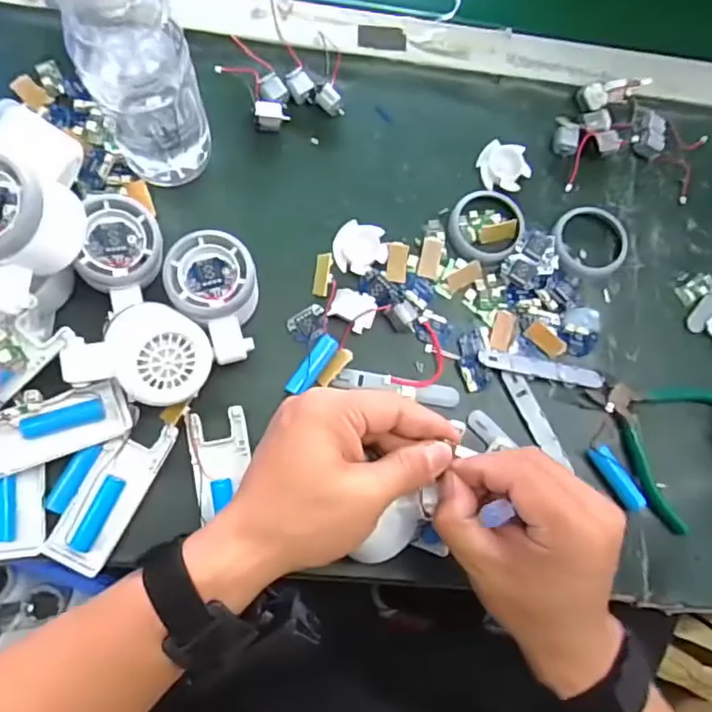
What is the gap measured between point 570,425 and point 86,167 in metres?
0.405

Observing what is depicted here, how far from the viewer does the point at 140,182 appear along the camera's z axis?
43.8cm

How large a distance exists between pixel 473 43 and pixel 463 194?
12.9 cm

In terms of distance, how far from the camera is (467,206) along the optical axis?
46.1 centimetres

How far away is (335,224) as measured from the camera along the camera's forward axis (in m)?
0.450

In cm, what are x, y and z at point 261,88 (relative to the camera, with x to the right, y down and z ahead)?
(-7.3, -20.6, 45.1)

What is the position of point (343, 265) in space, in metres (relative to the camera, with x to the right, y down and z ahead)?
(-0.009, -0.068, 0.440)

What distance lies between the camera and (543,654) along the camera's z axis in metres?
0.315

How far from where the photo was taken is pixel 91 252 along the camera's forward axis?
0.373m

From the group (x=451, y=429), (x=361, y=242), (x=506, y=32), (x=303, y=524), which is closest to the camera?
(x=303, y=524)

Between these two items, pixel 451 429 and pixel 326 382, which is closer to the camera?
pixel 451 429

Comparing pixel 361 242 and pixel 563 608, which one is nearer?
pixel 563 608

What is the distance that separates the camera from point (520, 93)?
48.6 centimetres

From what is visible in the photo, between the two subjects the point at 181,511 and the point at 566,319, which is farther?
the point at 566,319

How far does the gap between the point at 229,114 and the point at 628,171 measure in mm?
325

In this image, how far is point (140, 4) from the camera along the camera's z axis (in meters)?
0.298

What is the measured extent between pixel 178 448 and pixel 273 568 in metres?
0.141

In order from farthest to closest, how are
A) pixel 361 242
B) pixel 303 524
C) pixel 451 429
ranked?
pixel 361 242 → pixel 451 429 → pixel 303 524

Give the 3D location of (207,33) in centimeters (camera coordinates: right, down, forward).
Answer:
(-11.7, -25.4, 46.0)

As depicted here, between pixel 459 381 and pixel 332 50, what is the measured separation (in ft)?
0.925

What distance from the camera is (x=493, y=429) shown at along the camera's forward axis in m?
0.423

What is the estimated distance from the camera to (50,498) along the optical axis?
0.383m

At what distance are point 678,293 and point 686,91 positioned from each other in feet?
0.566
